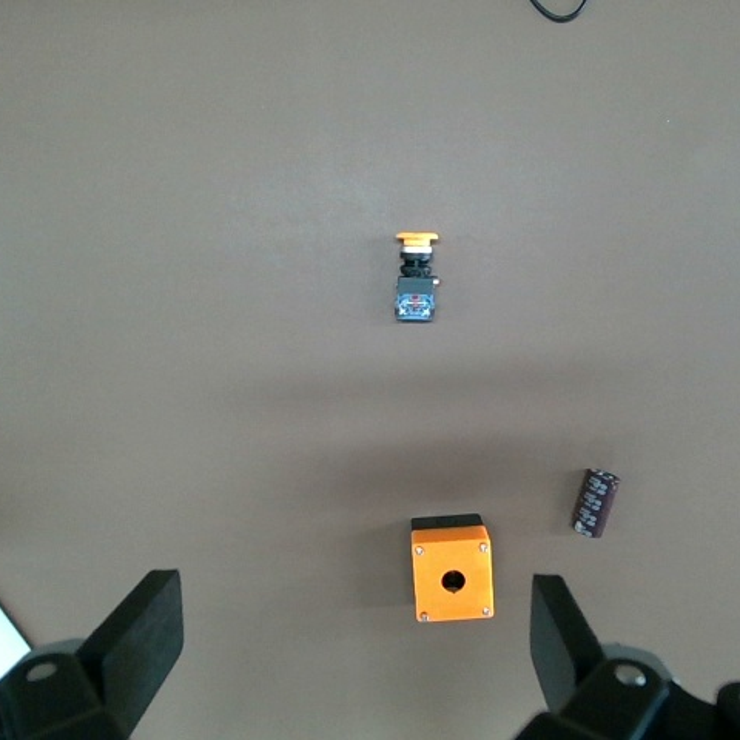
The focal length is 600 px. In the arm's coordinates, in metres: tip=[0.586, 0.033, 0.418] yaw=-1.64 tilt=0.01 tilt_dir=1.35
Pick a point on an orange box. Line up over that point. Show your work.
Orange box: pixel (454, 568)
Spot straight below the gripper: (389, 383)
Offset right in the image ≈ 0.058 m
Offset up in the image ≈ -0.164 m
Image right, in the arm's axes = (cos(yaw), sin(yaw)) = (cos(-1.64), sin(-1.64)) = (-0.069, -0.998)
Image up, in the arm's axes = (-sin(yaw), cos(yaw)) = (0.998, -0.069)
Move = offset right · image right + offset up · image up = 0.058 · (-0.069, -0.998) + (-0.164) · (0.998, -0.069) = (-0.168, -0.047) m
New position = tip + move = (0.586, 0.033) + (-0.168, -0.047) = (0.418, -0.014) m
Length of the move = √((-0.168)² + (-0.047)²) = 0.174 m
Already lined up (within 0.02 m)? 0.174 ≥ 0.02, so no
